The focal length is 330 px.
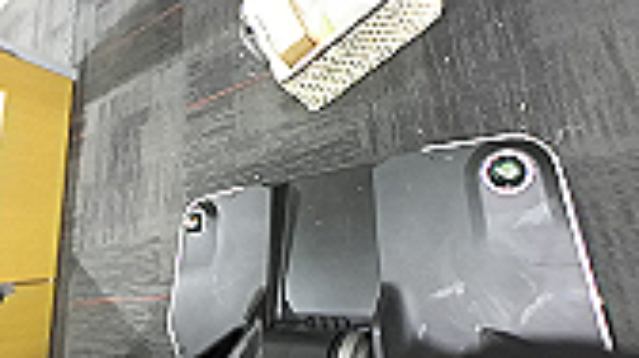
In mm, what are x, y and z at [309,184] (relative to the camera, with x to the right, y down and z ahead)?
(0, 5, 598)

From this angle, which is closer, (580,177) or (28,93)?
(580,177)

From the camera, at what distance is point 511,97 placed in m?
0.669

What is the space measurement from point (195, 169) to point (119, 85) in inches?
25.42

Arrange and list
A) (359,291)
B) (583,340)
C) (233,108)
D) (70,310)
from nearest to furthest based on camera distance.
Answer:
(583,340) < (359,291) < (233,108) < (70,310)

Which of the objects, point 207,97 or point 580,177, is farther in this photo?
point 207,97

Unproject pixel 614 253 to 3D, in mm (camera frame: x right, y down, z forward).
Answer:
(510, 120, 552)

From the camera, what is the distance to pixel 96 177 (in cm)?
136.7

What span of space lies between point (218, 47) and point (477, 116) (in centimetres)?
85.6

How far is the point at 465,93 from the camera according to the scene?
714 mm

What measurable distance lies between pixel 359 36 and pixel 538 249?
0.540 meters

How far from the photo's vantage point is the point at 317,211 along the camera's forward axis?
573 mm

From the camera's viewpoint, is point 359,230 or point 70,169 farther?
point 70,169

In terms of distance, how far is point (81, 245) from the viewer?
4.396ft

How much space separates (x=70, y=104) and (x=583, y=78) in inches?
74.88

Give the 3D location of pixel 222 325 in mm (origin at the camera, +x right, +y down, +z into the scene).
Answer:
(-151, 247, 569)

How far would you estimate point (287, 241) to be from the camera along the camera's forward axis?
0.582 metres

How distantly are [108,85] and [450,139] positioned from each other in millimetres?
1433

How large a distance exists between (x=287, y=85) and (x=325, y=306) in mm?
490

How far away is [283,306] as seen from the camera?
0.554m

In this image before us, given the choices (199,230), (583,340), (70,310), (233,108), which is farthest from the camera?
(70,310)

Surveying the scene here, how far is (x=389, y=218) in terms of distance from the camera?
46.9 centimetres

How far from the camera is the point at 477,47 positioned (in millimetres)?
717
